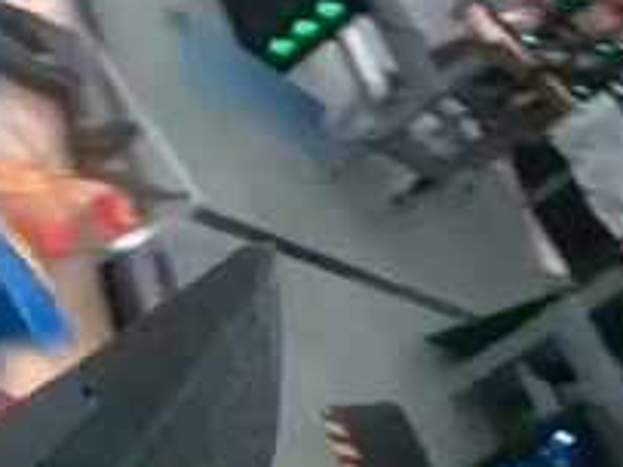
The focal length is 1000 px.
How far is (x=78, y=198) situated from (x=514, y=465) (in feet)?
8.639

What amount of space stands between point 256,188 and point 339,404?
2.494ft

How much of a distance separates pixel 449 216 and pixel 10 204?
407.3 centimetres

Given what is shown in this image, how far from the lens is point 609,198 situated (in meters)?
5.142

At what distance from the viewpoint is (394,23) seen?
3723mm

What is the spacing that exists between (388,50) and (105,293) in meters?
3.125

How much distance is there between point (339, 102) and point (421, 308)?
97.9cm

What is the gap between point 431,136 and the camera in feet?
13.684

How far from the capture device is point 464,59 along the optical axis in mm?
3607

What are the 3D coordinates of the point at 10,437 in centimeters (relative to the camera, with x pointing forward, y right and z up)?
(6.7, -1.9, -1.3)

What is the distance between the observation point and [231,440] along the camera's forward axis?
0.089 meters

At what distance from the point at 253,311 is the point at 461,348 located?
3.517 m

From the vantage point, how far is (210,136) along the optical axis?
314.8cm

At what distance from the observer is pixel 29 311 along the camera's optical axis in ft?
0.834

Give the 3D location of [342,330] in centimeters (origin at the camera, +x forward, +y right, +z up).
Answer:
(311.9, 10.0, -28.9)

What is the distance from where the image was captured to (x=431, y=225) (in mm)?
4353

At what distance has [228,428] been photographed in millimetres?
87

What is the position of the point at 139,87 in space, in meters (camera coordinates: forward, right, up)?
(2.956, -0.504, 0.435)
